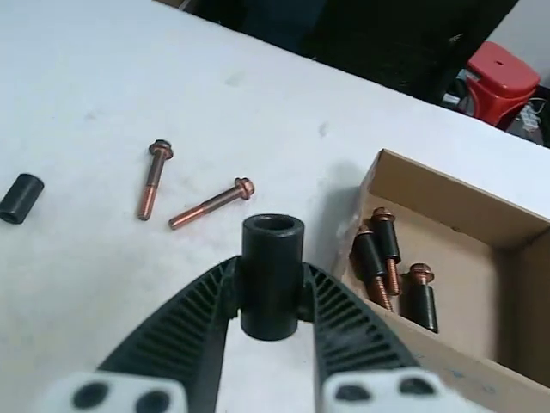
Tell me the distance between the camera and the held sleeve at (272,259). Reply in plain English.
The distance from the camera to the held sleeve at (272,259) is 4.8 in.
I need the actual distance from the surface at (326,286) to the held sleeve at (272,259), not the on-screen one. Reply in plain English.
distance from the surface at (326,286) to the held sleeve at (272,259) is roughly 0.7 in
How far back from the lens is the surface at (410,332)? Reply in plain English.
Seen from the camera, the surface at (410,332) lies at a depth of 9.3 in.
i need the depth for the surface at (326,286)
Reply in plain English.
Relative to the camera, the surface at (326,286) sits at a depth of 4.7 in.
Which is more close to camera, the surface at (401,126) or the surface at (247,173)? Reply in plain English.
Between the surface at (401,126) and the surface at (247,173), the one that comes first in depth is the surface at (247,173).
What's farther from the viewpoint: the surface at (432,27) or the surface at (380,225)? Reply in plain English.
Of the surface at (432,27) and the surface at (380,225), the one with the larger depth is the surface at (432,27).
Looking at this photo, what's the depth of the surface at (246,379)? Reply in plain English.
The distance from the camera to the surface at (246,379) is 9.5 in.
